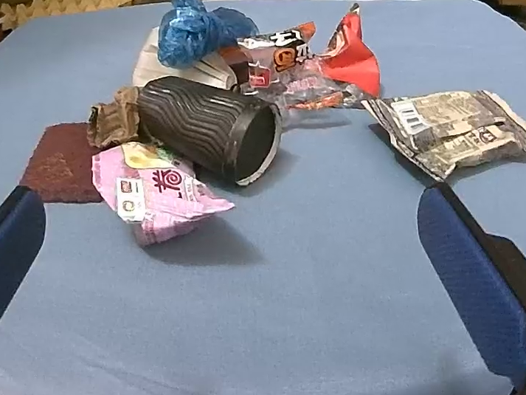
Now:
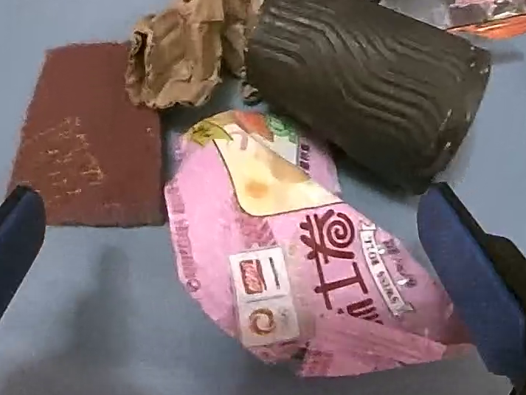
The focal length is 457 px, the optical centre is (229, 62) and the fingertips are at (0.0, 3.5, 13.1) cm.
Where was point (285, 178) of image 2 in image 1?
[151, 157]
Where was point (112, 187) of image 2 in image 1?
[76, 179]
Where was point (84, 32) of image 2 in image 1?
[69, 122]
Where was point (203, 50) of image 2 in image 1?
[127, 119]
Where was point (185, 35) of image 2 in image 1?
[120, 113]
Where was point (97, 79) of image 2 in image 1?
[74, 137]
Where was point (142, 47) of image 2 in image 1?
[95, 115]
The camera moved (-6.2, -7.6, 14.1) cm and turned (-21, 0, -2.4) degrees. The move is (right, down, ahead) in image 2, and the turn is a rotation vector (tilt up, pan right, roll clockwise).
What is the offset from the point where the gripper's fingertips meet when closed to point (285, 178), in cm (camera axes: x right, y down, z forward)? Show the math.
Match in image 1: (151, 157)
Lens distortion: small
With the camera's turn undone = (151, 157) rotated by (21, 0, 2.4) degrees = (151, -16)
Shift in y = -16 - 178 = -194 px
Pixels from centre = -16 - 62 = -78 px
Depth = (focal length * move down - pixels from centre * move ahead) / shift = (457 * (-7.6) - (-78) * 14.1) / (-194) = (-3473.2 - (-1099.8)) / (-194) = -2373.4 / (-194) = 12.2 cm
Right of the camera = (x - centre x) * depth / focal length = (285 - 229) * 12.2 / 457 = 1.5 cm
Down from the camera = (y - centre y) * depth / focal length = (178 - 62) * 12.2 / 457 = 3.1 cm
From the fingertips = (right, down, depth) - fingertips = (1.5, 3.1, 12.2) - (0.0, 3.5, 13.1) = (1.5, -0.4, -0.9) cm
Would closing now pinch that exact spot? yes
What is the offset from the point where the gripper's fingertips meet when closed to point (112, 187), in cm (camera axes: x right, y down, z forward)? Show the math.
Match in image 1: (76, 179)
Lens distortion: significant, but it mostly cancels in the depth
With the camera's turn undone = (76, 179) rotated by (21, 0, 2.4) degrees = (78, 2)
Shift in y = 2 - 187 = -185 px
Pixels from centre = 2 - 62 = -60 px
Depth = (focal length * move down - pixels from centre * move ahead) / shift = (457 * (-7.6) - (-60) * 14.1) / (-185) = (-3473.2 - (-846)) / (-185) = -2627.2 / (-185) = 14.2 cm
Right of the camera ≈ -3.8 cm
Down from the camera ≈ 4.1 cm
From the fingertips = (right, down, depth) - fingertips = (-3.8, 4.1, 14.2) - (0.0, 3.5, 13.1) = (-3.8, 0.6, 1.1) cm
Would closing now pinch that exact spot? maybe
